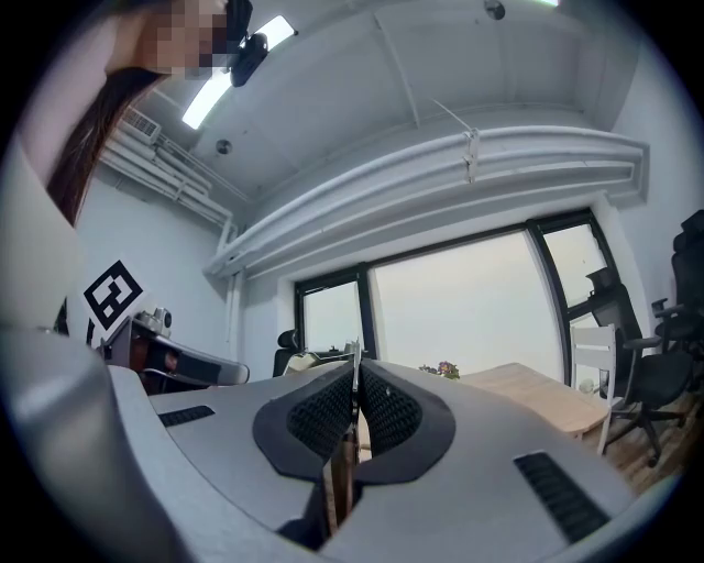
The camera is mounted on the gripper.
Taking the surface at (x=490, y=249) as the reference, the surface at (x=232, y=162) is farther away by thirty-eight centimetres.
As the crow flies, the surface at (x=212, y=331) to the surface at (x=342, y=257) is one hundred ninety-six centimetres.
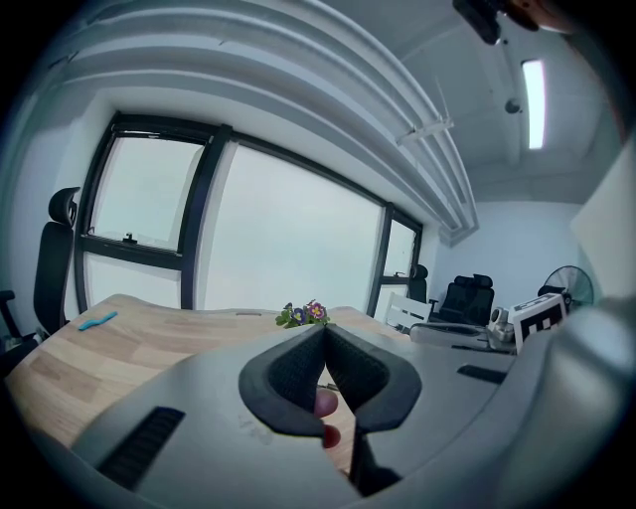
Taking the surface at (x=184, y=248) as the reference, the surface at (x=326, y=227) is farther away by fifty-nine centimetres.
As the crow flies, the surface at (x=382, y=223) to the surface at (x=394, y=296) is eighty-one centimetres.
